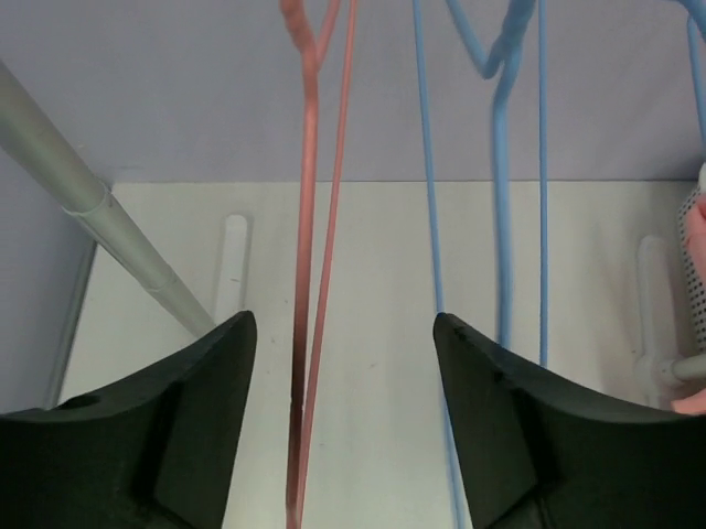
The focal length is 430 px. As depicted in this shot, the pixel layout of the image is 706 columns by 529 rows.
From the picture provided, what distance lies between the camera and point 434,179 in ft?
2.071

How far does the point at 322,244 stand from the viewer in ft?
1.957

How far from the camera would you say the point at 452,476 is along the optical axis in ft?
1.567

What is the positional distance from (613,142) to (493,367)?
23.18 inches

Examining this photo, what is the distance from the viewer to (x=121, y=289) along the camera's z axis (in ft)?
1.854

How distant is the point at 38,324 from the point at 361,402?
41.6 cm

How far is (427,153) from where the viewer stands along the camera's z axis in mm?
579

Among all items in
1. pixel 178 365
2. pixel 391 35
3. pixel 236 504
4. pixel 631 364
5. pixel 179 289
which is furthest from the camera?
pixel 631 364

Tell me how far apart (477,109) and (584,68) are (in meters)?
0.115

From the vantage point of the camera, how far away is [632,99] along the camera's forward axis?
491mm

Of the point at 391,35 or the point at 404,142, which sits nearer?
the point at 391,35

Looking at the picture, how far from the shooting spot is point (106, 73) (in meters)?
0.445

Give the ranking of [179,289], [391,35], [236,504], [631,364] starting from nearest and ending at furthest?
[179,289]
[391,35]
[236,504]
[631,364]

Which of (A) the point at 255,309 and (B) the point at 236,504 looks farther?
(A) the point at 255,309

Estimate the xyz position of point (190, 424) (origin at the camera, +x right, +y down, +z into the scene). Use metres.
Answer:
(-0.034, 0.033, 0.089)

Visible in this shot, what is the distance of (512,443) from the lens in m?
0.083

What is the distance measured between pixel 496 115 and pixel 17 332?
625 millimetres

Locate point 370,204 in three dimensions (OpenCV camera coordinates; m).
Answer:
(0.022, -0.093, 0.623)

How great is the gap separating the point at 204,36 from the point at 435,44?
0.733 ft

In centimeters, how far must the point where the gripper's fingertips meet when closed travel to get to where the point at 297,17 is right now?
35.0

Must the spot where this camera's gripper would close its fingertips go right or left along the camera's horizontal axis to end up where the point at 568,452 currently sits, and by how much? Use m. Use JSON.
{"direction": "right", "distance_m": 0.033}

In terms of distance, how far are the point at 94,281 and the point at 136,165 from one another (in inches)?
6.60

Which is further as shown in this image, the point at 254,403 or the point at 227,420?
the point at 254,403

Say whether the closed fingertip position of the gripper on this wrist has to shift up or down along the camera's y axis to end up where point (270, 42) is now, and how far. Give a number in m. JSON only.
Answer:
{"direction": "up", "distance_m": 0.239}

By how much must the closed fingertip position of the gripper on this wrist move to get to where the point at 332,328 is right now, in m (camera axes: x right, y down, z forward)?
(-0.026, 0.058, 0.398)

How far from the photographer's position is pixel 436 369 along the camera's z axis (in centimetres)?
52.8

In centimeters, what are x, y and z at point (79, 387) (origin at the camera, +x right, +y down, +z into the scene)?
(-33.2, 14.4, 51.4)
